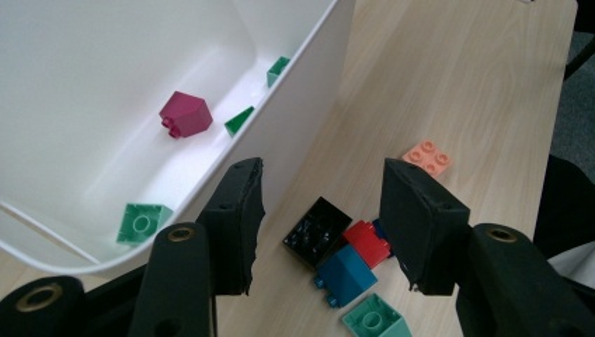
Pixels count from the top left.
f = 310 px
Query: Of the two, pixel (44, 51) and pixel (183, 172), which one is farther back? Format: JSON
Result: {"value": "pixel (183, 172)"}
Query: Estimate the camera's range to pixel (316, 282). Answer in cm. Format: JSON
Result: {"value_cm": 22.7}
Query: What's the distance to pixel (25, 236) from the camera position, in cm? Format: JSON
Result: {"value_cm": 13.4}
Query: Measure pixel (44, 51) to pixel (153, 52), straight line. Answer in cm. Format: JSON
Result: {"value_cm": 9.3}
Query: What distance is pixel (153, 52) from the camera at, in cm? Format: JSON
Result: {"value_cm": 28.9}
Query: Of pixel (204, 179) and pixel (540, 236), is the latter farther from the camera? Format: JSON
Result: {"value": true}
